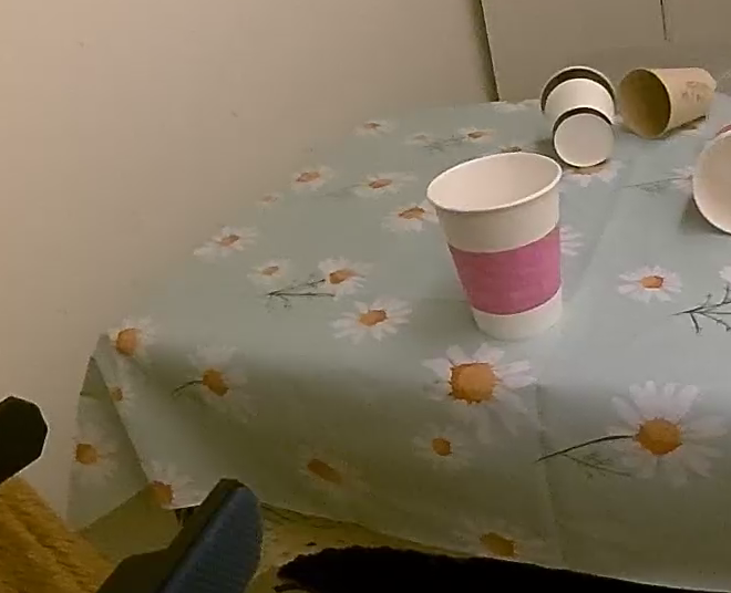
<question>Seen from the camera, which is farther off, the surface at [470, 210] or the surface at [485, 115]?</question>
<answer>the surface at [485, 115]</answer>
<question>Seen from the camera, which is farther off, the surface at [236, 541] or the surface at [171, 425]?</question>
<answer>the surface at [171, 425]</answer>
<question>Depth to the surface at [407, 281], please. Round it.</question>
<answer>48 centimetres</answer>
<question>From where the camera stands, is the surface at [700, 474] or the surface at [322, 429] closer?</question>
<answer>the surface at [700, 474]</answer>
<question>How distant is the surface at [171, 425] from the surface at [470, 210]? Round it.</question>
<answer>32 centimetres</answer>
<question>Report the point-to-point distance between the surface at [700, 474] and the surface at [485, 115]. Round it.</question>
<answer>56 centimetres</answer>
